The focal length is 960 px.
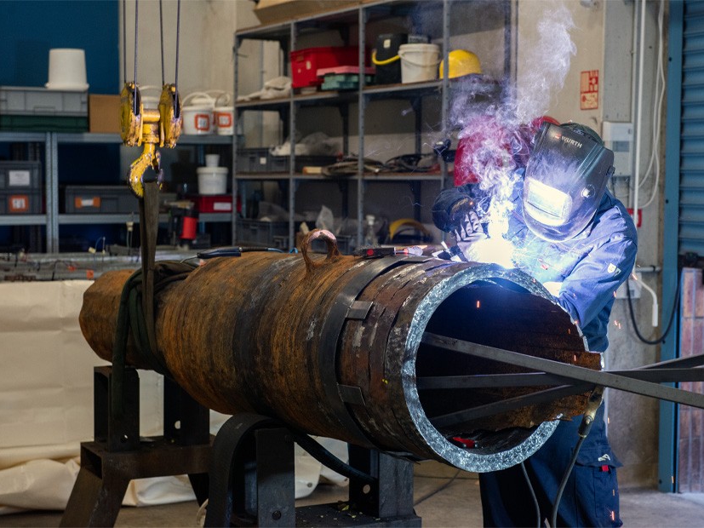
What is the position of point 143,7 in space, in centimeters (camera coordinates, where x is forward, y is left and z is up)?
(850, 183, 226)

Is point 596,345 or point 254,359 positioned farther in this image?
point 596,345

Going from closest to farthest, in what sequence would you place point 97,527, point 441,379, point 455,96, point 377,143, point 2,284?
point 441,379 < point 97,527 < point 2,284 < point 455,96 < point 377,143

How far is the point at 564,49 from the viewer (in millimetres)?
5003

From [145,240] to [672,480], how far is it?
3477 millimetres

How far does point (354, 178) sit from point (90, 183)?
10.9 ft

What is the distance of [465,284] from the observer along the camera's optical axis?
172 centimetres

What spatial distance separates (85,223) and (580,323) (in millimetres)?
5910

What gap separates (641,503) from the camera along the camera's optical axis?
477 centimetres

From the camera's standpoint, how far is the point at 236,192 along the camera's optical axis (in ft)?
25.9

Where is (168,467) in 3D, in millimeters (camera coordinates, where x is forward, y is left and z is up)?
(2813, 535, -594)

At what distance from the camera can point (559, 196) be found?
2.82m

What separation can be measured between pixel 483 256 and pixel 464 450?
144 centimetres

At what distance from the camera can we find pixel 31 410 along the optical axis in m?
4.59

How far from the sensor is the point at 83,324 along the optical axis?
301 centimetres

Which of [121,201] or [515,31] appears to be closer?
[515,31]

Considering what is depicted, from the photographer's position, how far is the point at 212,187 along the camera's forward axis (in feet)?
25.9

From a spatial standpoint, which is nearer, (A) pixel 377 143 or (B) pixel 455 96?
(B) pixel 455 96

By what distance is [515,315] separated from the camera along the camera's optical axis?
2011 mm

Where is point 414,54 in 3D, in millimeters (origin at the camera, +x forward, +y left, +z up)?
(5581, -360, 1217)

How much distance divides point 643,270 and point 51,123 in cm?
460

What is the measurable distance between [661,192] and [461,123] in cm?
117

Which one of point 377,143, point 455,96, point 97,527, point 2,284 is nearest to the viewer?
point 97,527
